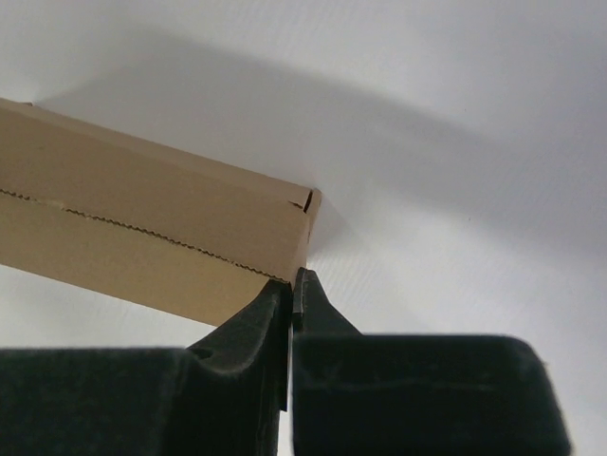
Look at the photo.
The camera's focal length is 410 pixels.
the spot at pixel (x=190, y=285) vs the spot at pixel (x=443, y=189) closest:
spot at pixel (x=190, y=285)
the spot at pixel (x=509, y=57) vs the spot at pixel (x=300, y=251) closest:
spot at pixel (x=300, y=251)
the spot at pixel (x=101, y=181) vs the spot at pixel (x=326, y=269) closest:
spot at pixel (x=101, y=181)
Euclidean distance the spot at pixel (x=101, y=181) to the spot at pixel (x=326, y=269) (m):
0.15
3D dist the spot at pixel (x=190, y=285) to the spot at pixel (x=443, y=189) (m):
0.16
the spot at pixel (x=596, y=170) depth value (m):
0.23
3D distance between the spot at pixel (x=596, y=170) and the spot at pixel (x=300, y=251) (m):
0.19
